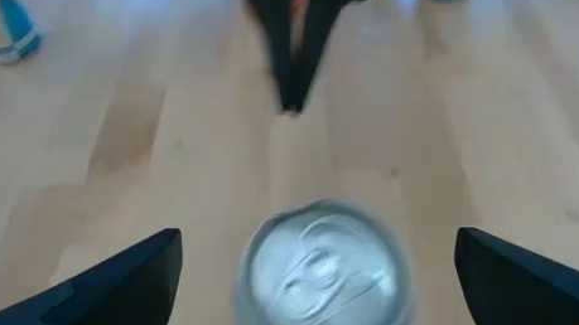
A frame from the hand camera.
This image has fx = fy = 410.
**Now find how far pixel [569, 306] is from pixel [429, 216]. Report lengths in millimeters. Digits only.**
218

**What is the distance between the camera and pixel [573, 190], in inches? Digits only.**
11.5

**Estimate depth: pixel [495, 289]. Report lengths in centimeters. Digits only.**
8.7

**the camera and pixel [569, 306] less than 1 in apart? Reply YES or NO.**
NO

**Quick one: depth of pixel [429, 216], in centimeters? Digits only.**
28.1

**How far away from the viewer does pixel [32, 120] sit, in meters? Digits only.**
0.340

